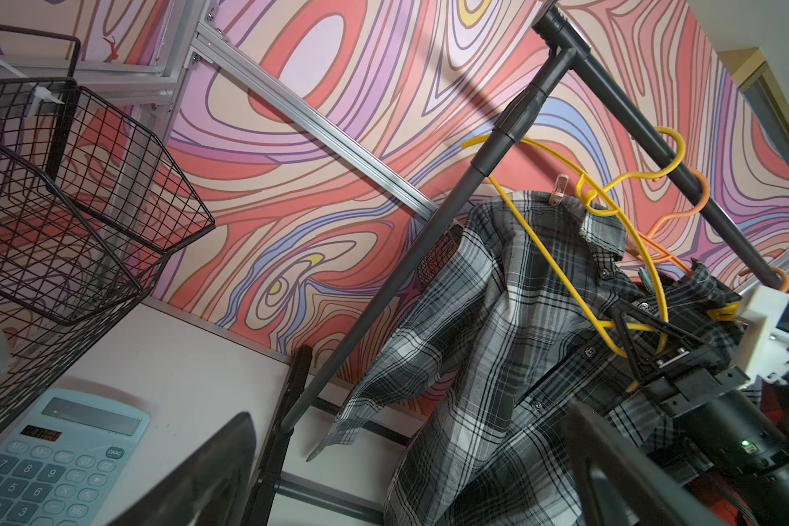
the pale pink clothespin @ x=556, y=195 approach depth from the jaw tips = 341 millimeters
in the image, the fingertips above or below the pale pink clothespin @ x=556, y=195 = Below
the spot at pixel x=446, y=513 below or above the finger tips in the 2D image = Below
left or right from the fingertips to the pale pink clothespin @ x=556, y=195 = Right
